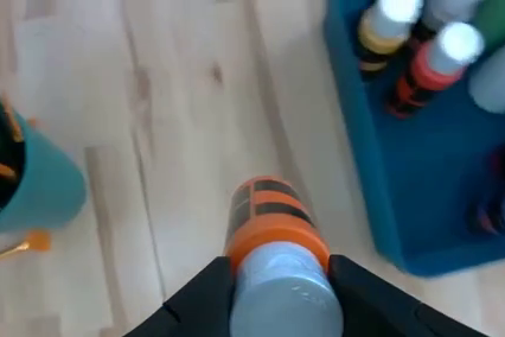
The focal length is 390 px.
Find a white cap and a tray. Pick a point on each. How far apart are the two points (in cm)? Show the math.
White cap: at (286, 316), depth ≈ 8.7 cm
Tray: at (421, 154), depth ≈ 34.5 cm
Gap in the image plane ≈ 16.2 cm
Depth gap = 34.5 - 8.7 = 25.8 cm
Straight-line distance = √(gap in the image plane² + depth gap²) = √(16.2² + 25.8²) = 30.5 cm
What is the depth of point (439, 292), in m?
0.331
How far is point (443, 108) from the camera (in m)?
0.350
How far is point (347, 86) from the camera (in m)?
0.306
